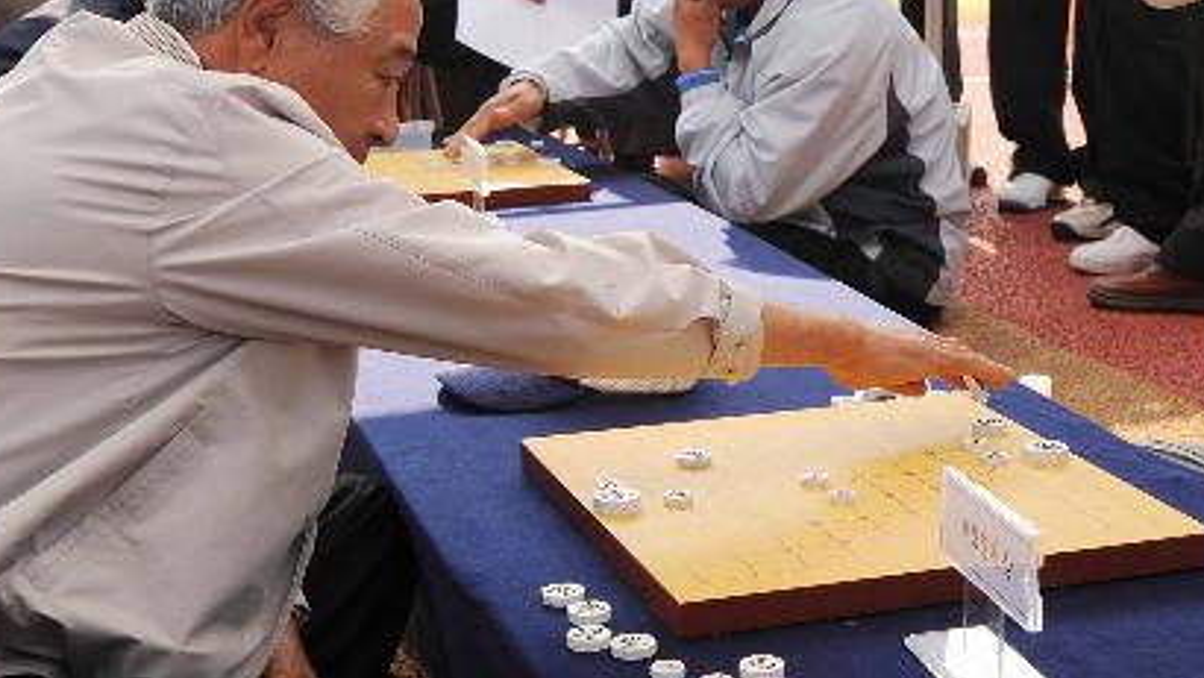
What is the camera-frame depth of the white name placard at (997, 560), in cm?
140.4
